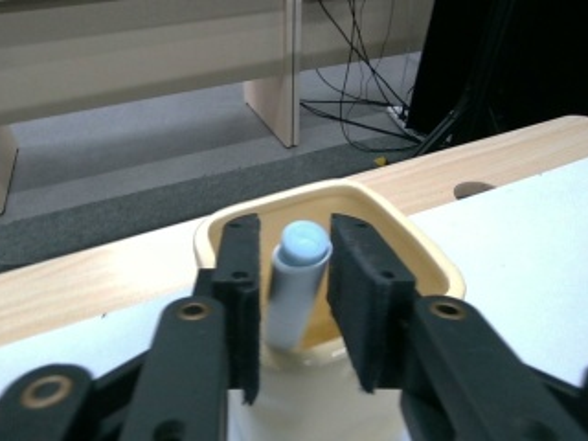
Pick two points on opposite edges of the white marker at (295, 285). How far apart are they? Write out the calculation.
Actual size ~ 1.2 cm
Edges: (272, 277), (316, 292)
Size in pixels = sqrt((316 - 272)**2 + (292 - 277)**2) = 46 px
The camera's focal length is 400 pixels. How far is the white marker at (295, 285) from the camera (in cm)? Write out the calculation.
Depth = focal length * actual size / size in pixels = 400 * 1.2 / 46 = 10.4 cm
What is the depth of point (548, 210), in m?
0.338
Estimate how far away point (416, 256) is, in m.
0.152
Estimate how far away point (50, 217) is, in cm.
149.2
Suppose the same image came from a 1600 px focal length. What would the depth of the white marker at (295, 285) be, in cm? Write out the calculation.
Depth = focal length * actual size / size in pixels = 1600 * 1.2 / 46 = 41.7 cm
